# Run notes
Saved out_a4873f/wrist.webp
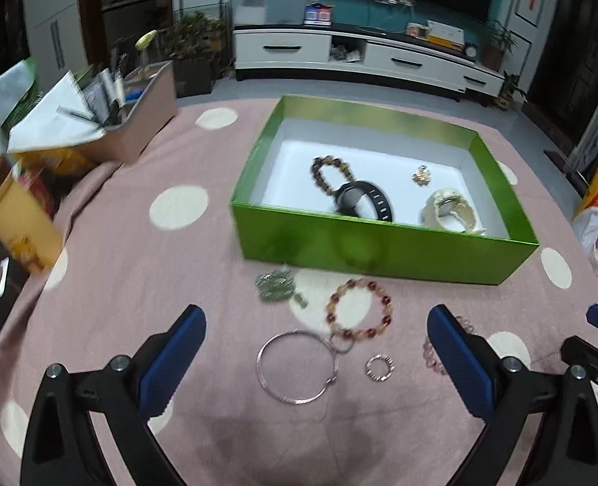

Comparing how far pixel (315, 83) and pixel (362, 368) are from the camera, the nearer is pixel (362, 368).
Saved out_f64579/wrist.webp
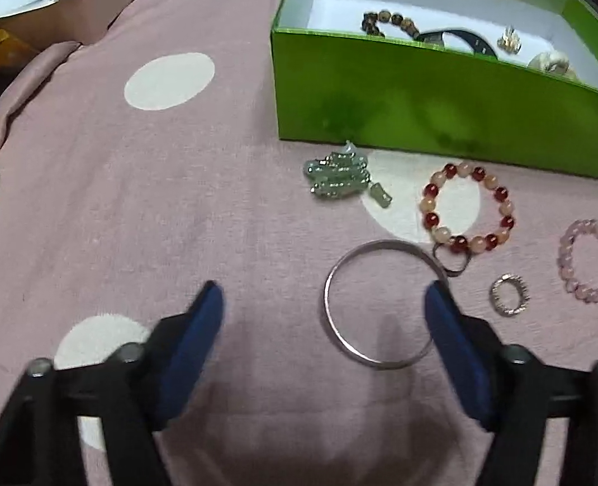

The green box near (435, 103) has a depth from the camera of 0.15m.
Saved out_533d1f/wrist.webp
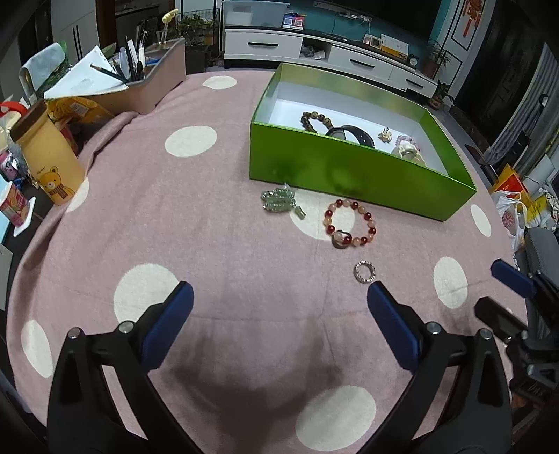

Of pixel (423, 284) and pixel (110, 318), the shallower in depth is pixel (110, 318).
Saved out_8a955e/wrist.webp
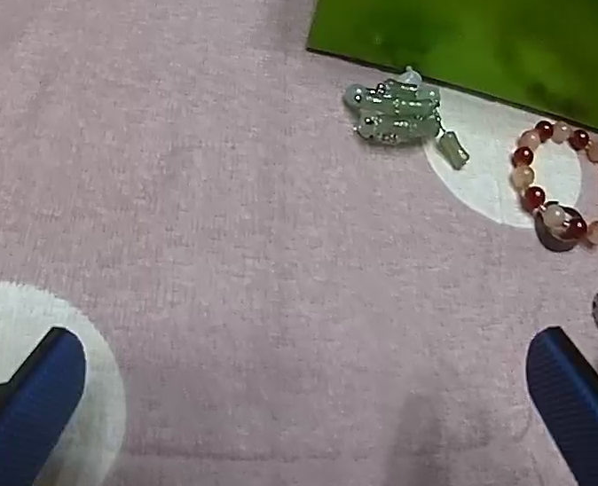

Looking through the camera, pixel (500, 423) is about 0.15m away.
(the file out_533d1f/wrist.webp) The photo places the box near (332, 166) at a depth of 0.20m.
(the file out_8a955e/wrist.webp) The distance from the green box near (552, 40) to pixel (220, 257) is 0.14m.
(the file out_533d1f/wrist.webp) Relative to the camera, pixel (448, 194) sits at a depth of 0.19m.
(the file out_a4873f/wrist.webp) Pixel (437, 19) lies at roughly 1.33m from the camera.
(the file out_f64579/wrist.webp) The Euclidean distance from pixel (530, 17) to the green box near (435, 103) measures 0.25m.
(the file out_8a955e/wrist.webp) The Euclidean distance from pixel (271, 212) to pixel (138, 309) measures 0.05m.
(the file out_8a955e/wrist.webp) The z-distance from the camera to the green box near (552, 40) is 0.17m.
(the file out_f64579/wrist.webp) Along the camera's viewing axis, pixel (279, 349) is 0.14m out.
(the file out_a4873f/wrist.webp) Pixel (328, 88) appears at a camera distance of 1.52m.
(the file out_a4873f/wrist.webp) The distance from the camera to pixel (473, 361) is 0.07m.
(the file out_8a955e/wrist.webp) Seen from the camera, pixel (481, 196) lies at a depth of 0.18m.
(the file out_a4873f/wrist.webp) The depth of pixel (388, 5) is 1.30m.
